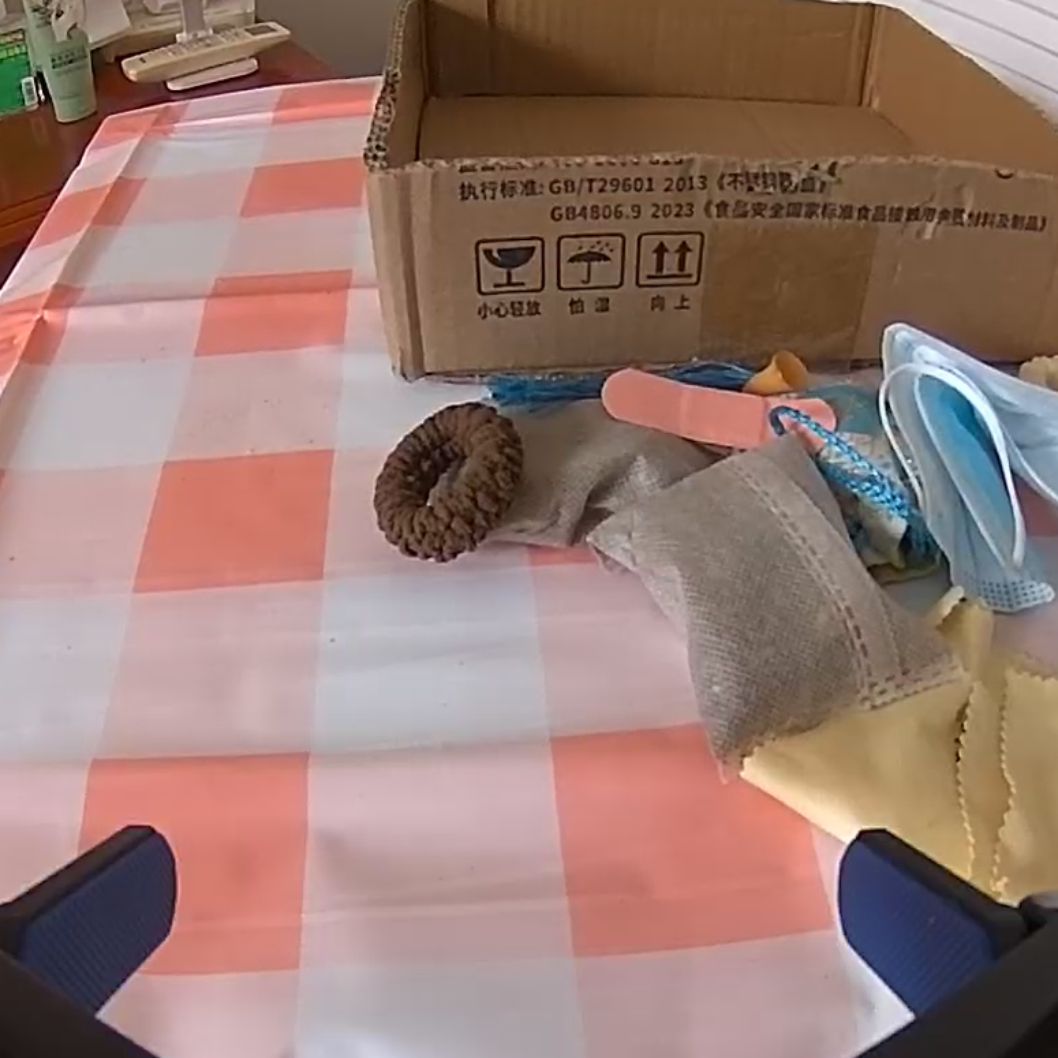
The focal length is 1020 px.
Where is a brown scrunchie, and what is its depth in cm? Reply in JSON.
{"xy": [455, 445], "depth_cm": 27.6}
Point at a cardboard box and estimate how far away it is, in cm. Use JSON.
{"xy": [599, 175], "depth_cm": 27.1}
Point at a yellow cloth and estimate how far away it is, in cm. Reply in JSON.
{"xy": [1016, 778], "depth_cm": 21.1}
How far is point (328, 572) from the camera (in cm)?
27.4
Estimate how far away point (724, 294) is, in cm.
30.5
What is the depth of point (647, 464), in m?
0.271
